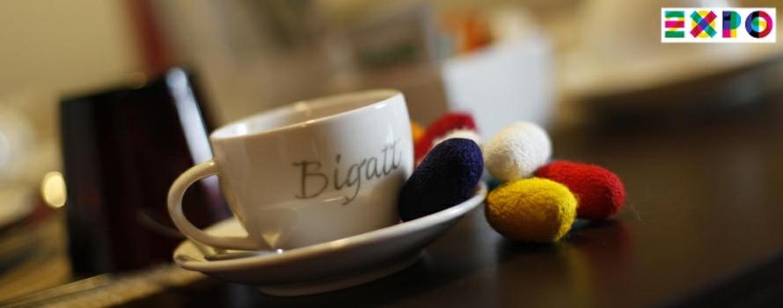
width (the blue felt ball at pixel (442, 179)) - 0.025m.
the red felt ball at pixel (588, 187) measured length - 0.039m.
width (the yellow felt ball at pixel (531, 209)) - 0.027m.
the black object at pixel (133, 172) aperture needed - 0.092m.
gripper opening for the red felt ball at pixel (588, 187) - 0.024m.
